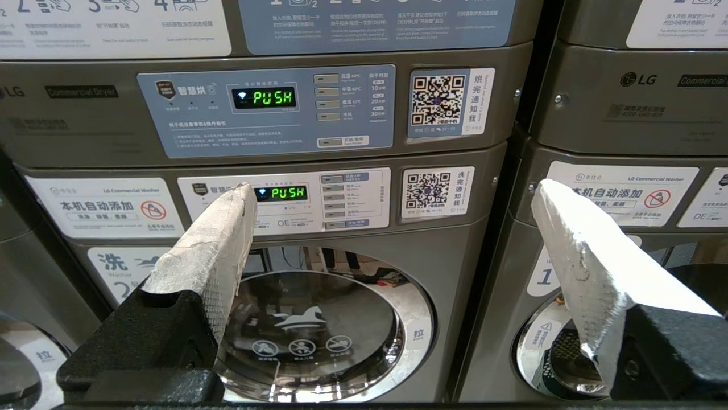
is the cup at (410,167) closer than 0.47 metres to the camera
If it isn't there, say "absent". absent
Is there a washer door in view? Yes
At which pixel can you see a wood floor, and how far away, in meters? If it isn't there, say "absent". absent
